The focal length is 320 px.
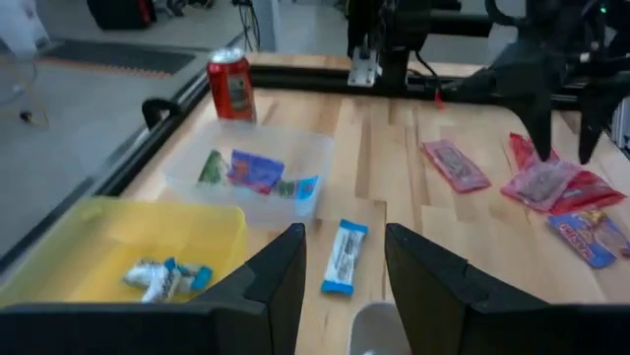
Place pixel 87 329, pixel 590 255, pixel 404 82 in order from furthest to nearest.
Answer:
1. pixel 404 82
2. pixel 590 255
3. pixel 87 329

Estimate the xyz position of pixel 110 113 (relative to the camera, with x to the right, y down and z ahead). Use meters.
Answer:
(-1.456, -0.469, 2.224)

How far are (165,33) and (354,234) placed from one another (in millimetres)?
3831

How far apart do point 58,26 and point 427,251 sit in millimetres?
4886

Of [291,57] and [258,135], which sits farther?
[291,57]

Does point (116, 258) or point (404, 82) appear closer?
point (116, 258)

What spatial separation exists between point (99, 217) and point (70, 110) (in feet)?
8.240

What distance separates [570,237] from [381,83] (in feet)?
1.295

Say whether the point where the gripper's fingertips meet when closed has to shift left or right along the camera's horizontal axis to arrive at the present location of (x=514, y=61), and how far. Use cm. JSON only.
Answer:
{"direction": "right", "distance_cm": 17.3}

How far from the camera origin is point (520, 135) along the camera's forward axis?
51.8cm

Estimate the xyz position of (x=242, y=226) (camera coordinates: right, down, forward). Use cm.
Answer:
(-7.3, 4.4, 31.2)

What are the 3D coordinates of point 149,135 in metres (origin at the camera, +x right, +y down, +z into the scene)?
(-0.271, -0.072, 0.511)

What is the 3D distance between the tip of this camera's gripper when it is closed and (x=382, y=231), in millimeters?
288

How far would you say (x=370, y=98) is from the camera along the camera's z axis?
622 millimetres

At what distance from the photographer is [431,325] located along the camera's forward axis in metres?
0.072

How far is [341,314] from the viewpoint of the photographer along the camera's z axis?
1.027ft

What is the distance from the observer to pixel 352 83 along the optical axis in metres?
0.621

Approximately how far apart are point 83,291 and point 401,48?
1.902ft

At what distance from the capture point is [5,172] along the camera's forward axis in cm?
178.1

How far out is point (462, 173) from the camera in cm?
45.8

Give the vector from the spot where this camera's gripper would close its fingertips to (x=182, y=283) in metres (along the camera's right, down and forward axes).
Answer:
(-0.145, 0.083, 0.208)

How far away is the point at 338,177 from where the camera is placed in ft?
1.501

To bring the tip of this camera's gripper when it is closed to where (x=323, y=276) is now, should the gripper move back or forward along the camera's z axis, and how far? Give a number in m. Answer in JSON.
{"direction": "forward", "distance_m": 0.234}

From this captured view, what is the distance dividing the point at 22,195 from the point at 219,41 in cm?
218.9

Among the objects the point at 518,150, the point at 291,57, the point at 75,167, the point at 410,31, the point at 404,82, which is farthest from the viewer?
the point at 75,167

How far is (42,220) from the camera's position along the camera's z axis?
4.985 ft

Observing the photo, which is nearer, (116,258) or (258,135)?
(116,258)
